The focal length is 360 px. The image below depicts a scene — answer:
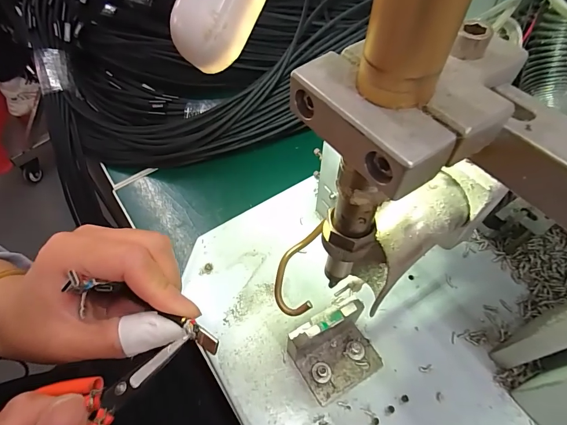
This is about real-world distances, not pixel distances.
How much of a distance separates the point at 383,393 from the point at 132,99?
350mm

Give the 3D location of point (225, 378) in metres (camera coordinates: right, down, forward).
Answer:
(-0.040, 0.111, 0.238)

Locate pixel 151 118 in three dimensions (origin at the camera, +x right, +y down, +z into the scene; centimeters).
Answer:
(-13.9, -9.8, 35.9)

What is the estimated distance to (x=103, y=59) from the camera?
1.263ft

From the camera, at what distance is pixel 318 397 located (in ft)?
0.763

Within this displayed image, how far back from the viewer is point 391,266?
16.5 centimetres

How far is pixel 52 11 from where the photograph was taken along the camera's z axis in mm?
353

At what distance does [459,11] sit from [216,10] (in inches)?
2.30

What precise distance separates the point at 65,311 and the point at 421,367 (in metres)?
0.218

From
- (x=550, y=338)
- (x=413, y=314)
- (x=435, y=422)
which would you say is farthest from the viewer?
(x=413, y=314)

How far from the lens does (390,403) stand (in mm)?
234

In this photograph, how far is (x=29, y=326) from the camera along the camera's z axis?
0.537 feet

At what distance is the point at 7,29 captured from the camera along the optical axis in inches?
39.99

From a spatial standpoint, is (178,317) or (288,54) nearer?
(178,317)

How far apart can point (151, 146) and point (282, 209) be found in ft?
0.485

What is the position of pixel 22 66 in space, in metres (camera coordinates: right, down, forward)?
(-0.913, -0.512, 1.156)

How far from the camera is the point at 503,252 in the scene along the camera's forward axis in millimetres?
292

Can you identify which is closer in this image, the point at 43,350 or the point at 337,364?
the point at 43,350

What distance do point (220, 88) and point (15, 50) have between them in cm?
115.6

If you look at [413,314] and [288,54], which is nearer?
[413,314]

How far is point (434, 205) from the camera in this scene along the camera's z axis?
16.2 cm

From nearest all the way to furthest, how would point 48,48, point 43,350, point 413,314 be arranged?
point 43,350
point 413,314
point 48,48

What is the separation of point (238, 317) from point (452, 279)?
16.2 cm
